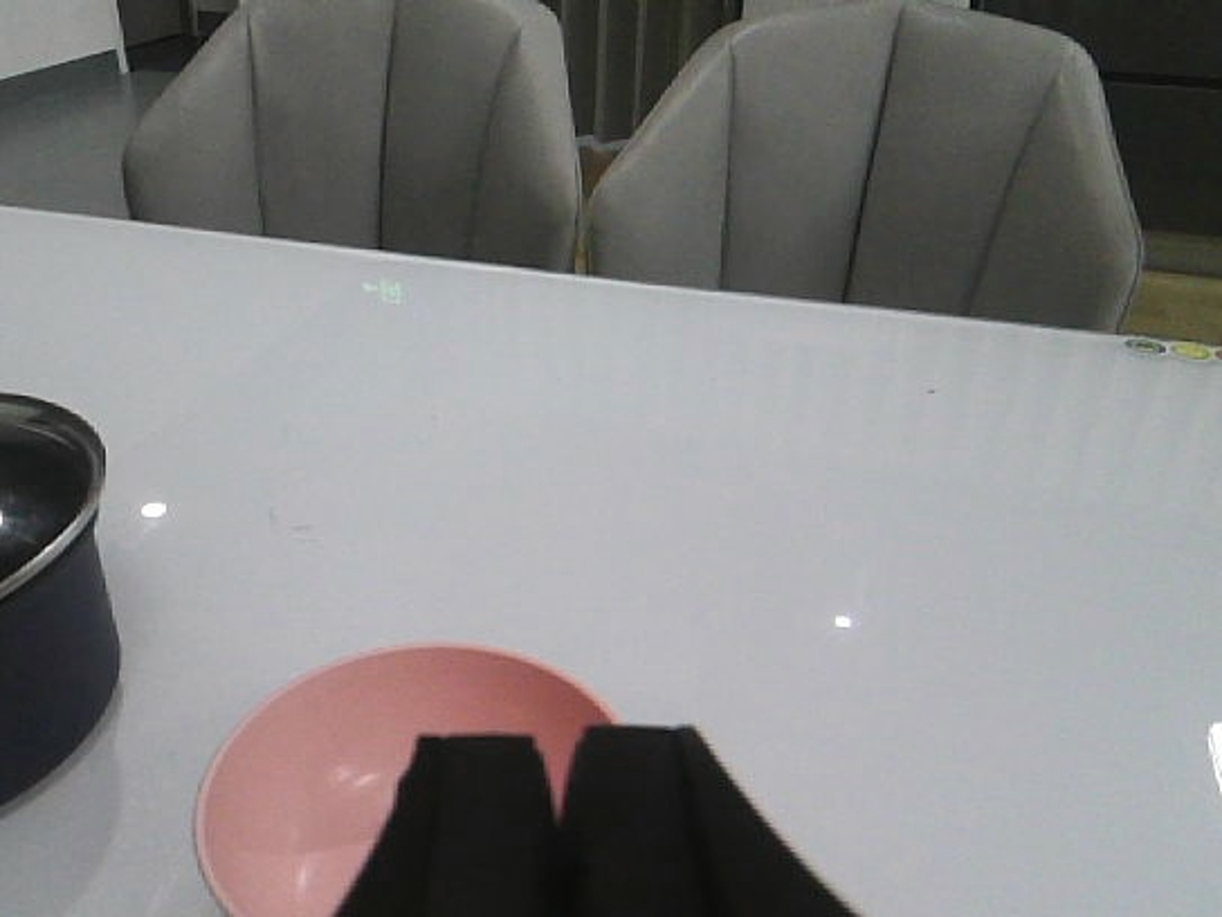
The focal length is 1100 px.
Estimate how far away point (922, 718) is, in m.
0.445
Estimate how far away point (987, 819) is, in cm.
40.1
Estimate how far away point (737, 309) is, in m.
0.807
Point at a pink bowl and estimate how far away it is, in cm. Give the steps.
Location: (297, 792)
Edge pixels: (208, 877), (539, 666)
Size in the image = sqrt((539 - 208)^2 + (877 - 666)^2) = 393 px
Actual size ≈ 12.9 cm
Depth = focal length * actual size / size in the image = 1100 * 12.9 / 393 = 36.1 cm
